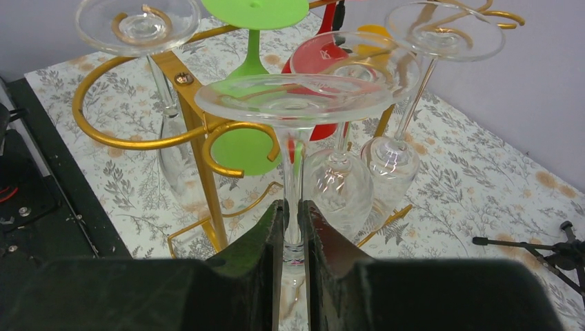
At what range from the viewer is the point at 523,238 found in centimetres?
50.7

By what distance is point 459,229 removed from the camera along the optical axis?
0.504 metres

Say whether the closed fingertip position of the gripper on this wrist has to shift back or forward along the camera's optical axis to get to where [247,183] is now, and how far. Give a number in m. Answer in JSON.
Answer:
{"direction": "forward", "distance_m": 0.363}

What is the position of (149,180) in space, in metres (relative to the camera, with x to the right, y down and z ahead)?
(-0.244, 0.019, 0.496)

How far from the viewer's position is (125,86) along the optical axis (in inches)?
24.32

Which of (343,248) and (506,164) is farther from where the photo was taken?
(506,164)

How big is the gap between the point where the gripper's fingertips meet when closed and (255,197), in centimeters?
35.7

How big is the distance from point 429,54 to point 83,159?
55.1 centimetres

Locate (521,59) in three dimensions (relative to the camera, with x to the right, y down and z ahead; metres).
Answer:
(0.420, -0.203, 0.547)

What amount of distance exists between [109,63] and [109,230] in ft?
1.198

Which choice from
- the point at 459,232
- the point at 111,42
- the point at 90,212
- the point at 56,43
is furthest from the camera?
the point at 56,43

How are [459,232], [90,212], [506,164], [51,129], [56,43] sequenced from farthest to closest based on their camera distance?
[56,43]
[506,164]
[51,129]
[459,232]
[90,212]

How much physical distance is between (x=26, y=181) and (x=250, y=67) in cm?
44.6

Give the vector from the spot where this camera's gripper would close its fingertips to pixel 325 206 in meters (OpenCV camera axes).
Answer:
(0.023, 0.009, 0.068)

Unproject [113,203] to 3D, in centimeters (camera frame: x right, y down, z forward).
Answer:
(-28.6, 5.4, 46.6)

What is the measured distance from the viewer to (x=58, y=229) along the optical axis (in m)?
0.429

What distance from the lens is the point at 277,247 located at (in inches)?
3.99

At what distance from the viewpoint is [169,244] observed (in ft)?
1.426

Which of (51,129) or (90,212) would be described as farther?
(51,129)

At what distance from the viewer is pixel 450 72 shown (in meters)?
0.659

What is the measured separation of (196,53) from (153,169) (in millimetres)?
340

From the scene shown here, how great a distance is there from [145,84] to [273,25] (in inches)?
21.03

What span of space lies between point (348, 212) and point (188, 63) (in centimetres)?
61.0

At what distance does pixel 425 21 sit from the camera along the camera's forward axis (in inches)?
8.14

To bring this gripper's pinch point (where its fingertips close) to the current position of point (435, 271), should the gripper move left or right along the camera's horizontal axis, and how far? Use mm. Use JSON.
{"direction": "right", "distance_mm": 16}

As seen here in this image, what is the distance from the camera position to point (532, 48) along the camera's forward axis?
0.527m

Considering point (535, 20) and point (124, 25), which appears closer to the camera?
point (124, 25)
